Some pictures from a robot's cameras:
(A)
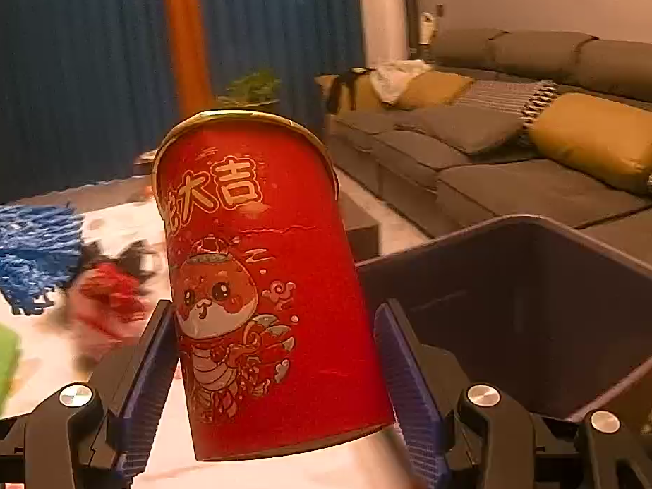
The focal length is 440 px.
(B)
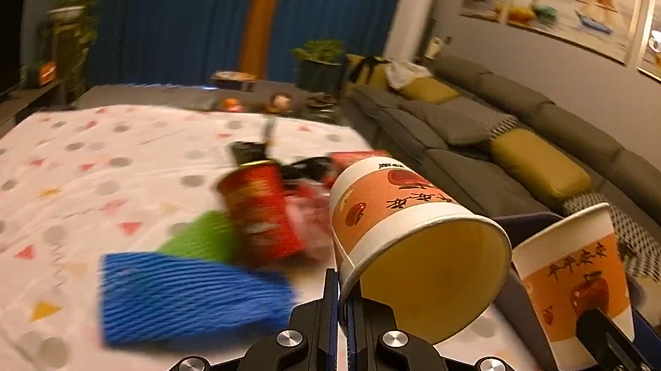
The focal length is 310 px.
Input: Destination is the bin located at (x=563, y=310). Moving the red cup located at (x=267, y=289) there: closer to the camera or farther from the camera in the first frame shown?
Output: farther
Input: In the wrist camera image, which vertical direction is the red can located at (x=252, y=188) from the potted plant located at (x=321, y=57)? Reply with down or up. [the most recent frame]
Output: down
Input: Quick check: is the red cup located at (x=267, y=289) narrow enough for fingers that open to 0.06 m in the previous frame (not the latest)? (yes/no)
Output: yes
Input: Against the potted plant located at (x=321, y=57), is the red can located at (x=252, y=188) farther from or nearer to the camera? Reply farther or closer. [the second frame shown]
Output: closer
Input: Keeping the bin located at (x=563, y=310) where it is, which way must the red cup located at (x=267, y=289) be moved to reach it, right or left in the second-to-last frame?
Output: right
